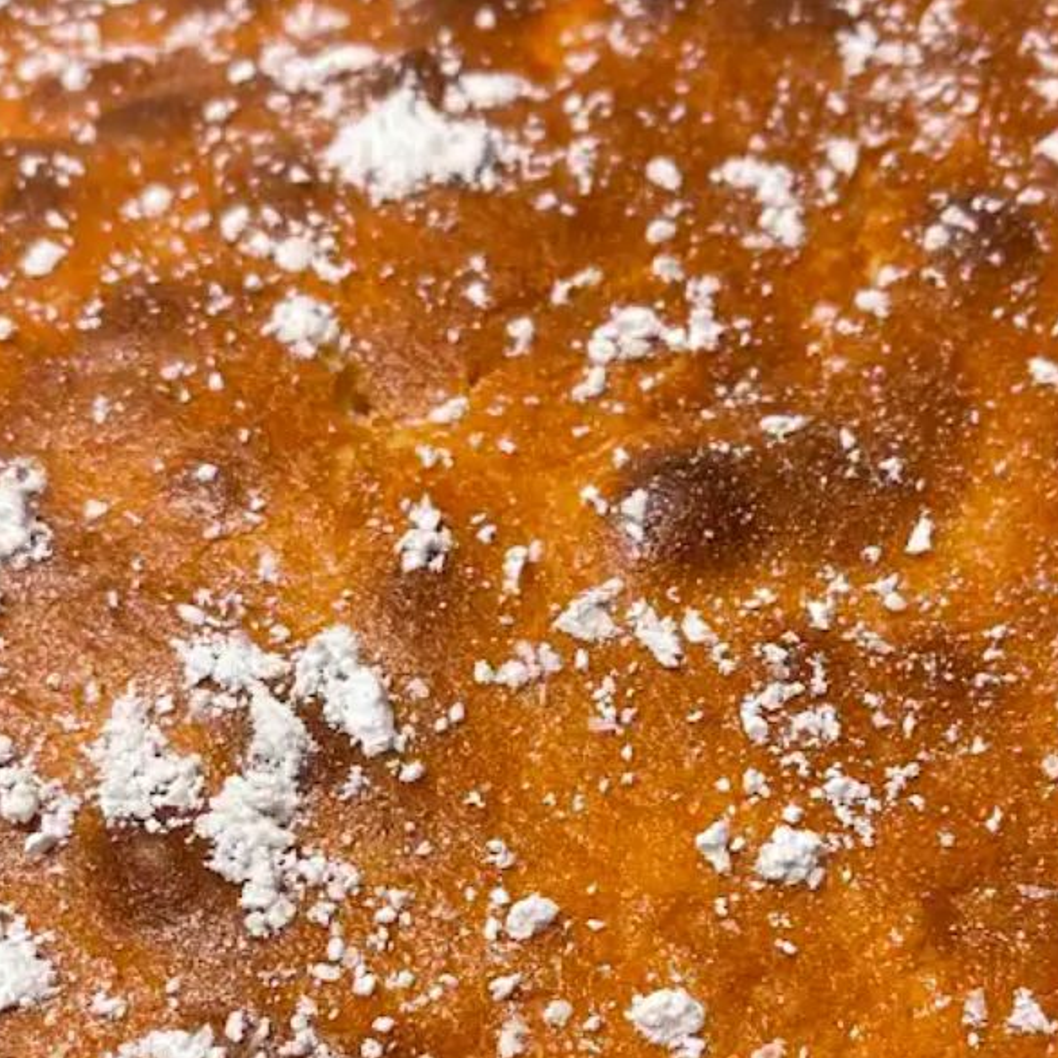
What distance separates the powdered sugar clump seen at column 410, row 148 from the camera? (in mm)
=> roughly 409 millimetres
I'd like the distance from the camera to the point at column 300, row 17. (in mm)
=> roughly 433 millimetres
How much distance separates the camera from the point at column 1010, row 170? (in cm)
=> roughly 41.2 centimetres
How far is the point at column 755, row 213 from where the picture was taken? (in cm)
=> roughly 40.7 centimetres
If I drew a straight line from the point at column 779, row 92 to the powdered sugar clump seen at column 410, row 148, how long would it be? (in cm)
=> roughly 4.4 centimetres
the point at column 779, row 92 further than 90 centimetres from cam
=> no
